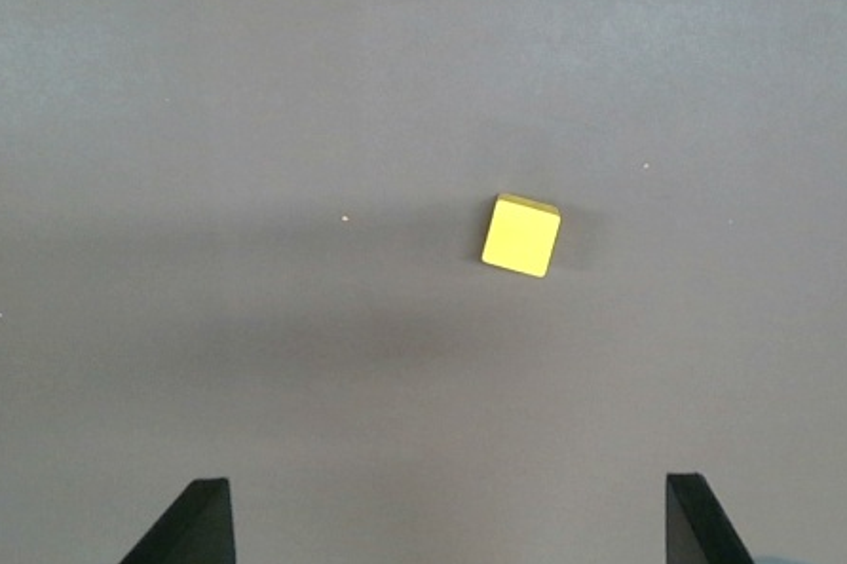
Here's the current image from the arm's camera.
Measured across, the block comes to 4.9 centimetres.
